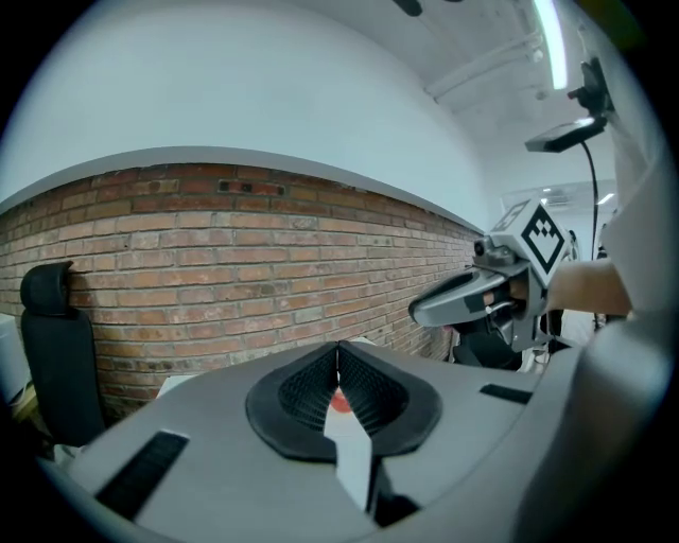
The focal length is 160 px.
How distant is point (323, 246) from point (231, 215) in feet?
1.132

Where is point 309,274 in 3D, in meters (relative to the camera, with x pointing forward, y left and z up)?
(0.600, 0.106, -0.020)

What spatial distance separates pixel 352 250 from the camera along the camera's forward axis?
699 millimetres

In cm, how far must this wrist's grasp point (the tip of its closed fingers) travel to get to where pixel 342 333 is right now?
61.8

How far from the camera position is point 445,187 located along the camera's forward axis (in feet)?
3.078

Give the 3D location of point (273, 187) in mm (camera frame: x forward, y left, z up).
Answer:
(514, 229, 293)

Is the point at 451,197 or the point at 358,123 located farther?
the point at 451,197

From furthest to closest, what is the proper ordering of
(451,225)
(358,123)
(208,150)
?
(451,225) > (358,123) > (208,150)

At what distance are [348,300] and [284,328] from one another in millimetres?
290

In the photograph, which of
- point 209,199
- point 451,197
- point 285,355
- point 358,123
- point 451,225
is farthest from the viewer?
point 451,225

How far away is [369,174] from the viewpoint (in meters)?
0.561

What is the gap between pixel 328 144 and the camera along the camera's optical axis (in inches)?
18.25

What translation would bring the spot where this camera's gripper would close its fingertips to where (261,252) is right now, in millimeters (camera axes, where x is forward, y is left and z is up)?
(400, 264, 108)

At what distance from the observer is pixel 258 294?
0.508 m

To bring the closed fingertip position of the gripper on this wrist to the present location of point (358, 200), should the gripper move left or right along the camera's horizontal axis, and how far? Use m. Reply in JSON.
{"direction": "right", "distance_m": 0.088}

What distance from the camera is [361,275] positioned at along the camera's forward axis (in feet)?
2.386

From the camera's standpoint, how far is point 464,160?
1.304m

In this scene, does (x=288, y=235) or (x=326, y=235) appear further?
(x=326, y=235)

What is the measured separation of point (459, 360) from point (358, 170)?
860mm

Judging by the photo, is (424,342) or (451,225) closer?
(424,342)

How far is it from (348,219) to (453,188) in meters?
1.042

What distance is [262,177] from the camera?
49.2 cm

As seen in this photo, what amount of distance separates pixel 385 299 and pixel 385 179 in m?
0.580

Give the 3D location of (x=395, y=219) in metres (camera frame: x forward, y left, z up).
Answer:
(0.843, -0.322, 0.279)

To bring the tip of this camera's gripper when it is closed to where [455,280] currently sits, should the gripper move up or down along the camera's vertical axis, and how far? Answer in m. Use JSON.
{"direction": "up", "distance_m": 0.038}

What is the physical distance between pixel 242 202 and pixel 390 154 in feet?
2.173

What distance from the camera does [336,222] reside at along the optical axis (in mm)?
654
